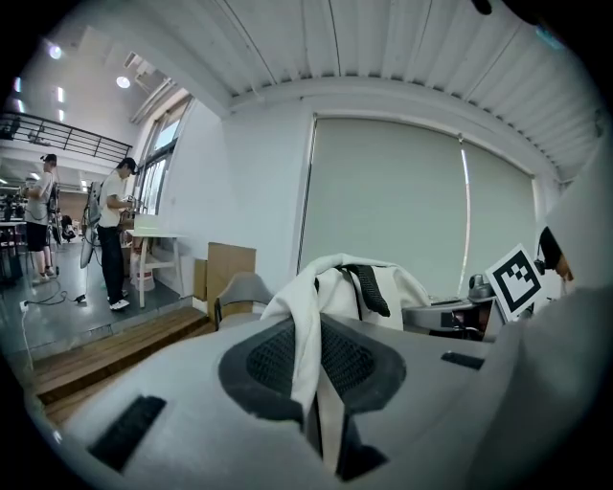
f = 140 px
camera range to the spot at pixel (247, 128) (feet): 4
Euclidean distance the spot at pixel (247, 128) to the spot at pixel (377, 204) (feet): 5
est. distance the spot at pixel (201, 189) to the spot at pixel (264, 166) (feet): 3
